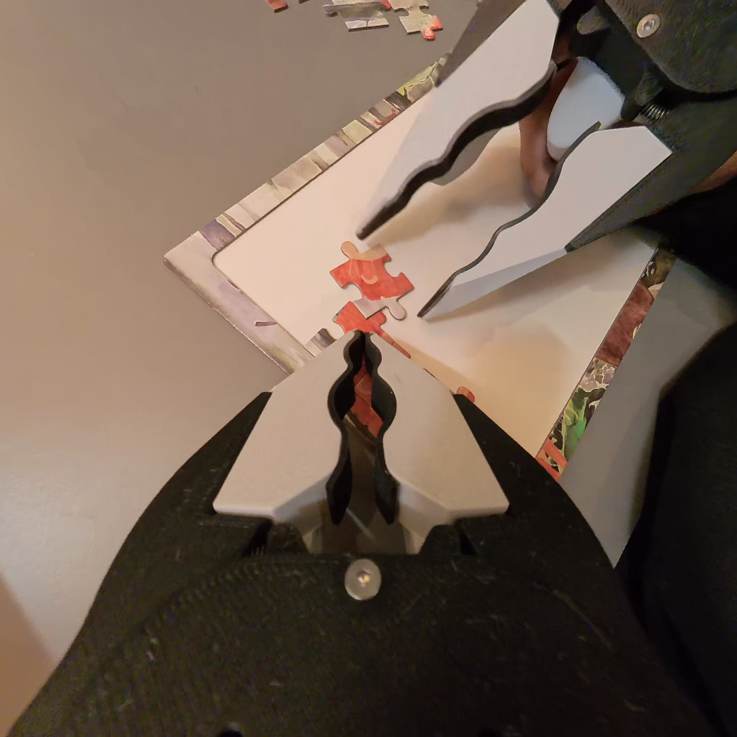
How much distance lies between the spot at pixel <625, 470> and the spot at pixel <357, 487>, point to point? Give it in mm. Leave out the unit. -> 152
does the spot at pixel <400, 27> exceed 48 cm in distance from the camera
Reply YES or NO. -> NO.
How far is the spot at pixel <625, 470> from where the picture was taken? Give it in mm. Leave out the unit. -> 173
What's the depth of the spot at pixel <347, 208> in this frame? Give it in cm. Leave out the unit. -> 17.1
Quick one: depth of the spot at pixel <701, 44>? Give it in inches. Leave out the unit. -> 3.7
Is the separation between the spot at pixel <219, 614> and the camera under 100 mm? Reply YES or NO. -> YES.
